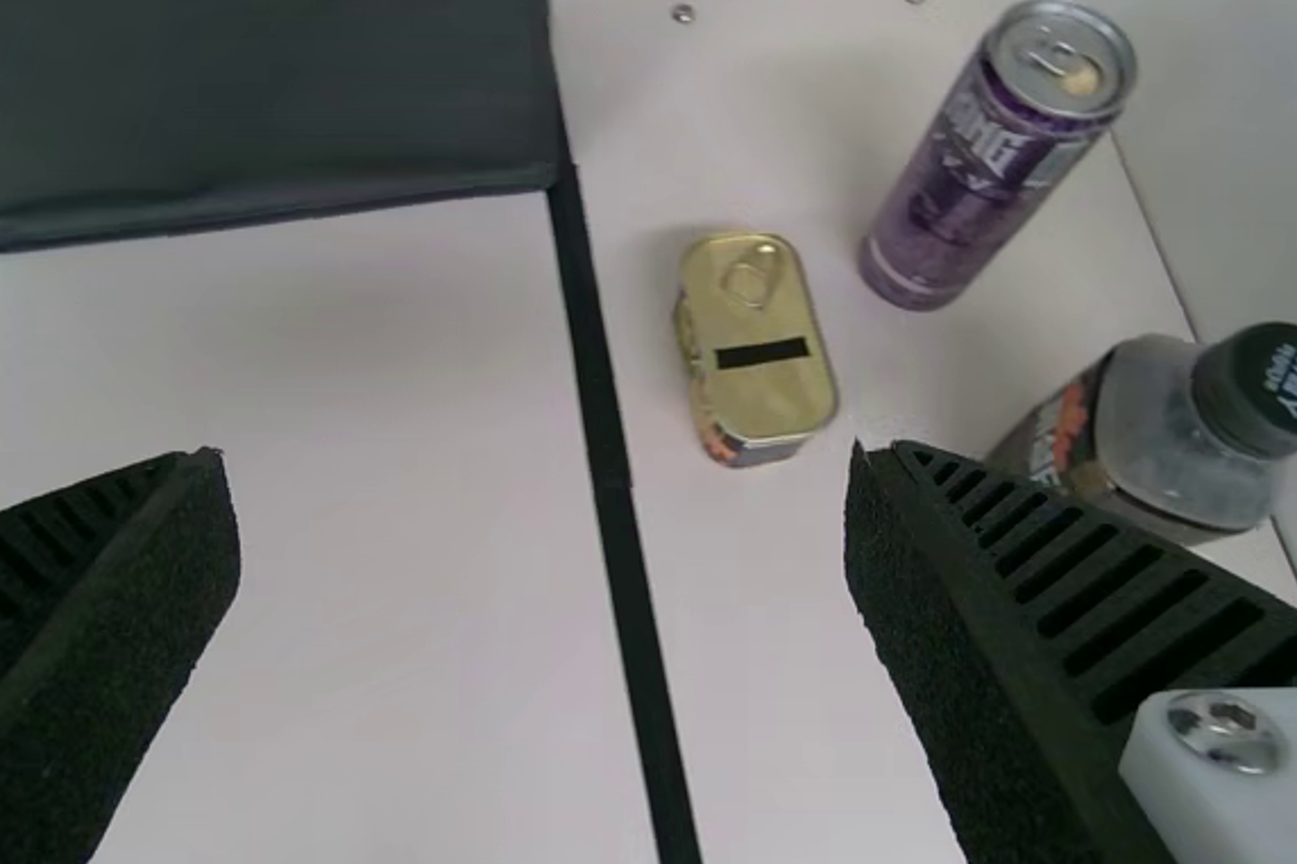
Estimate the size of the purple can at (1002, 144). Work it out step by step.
Physical size ≈ 15.4 cm
Opposite edges: (891, 300), (1097, 12)
Apparent size = sqrt((1097 - 891)^2 + (300 - 12)^2) = 354 px
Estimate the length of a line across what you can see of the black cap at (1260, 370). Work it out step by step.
Physical size ≈ 4.0 cm
Opposite edges: (1260, 325), (1260, 454)
Apparent size = 454 - 325 = 129 px
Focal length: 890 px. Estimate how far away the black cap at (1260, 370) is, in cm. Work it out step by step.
Distance = focal length * physical size / apparent size = 890 * 4.0 / 129 = 27.6 cm
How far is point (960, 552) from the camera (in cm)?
8.9
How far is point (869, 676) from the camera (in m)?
0.393
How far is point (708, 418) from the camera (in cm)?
39.5
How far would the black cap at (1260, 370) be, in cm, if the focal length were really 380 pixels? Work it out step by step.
Distance = focal length * physical size / apparent size = 380 * 4.0 / 129 = 11.8 cm
